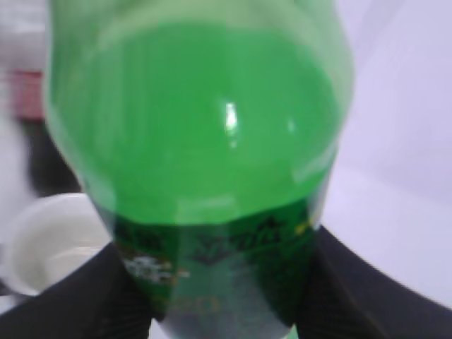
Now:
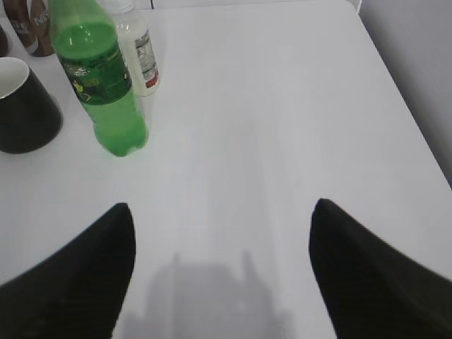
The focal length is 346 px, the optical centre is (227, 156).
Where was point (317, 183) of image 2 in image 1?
out of view
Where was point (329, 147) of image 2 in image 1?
out of view
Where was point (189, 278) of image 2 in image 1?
out of view
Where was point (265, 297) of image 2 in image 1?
out of view
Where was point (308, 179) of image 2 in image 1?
out of view
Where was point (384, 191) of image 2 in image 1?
out of view
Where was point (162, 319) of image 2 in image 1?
out of view
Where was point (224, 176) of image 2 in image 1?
out of view
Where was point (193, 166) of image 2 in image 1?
out of view
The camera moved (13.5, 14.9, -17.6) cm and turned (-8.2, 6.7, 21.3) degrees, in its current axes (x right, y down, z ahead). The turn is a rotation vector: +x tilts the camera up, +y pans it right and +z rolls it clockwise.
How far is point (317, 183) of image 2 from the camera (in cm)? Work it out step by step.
Same point in image 1: out of view, so can't triangulate
Depth by eye ≈ 39.3 cm
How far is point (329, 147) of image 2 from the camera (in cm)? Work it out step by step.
Same point in image 1: out of view, so can't triangulate
Depth by eye ≈ 42.4 cm
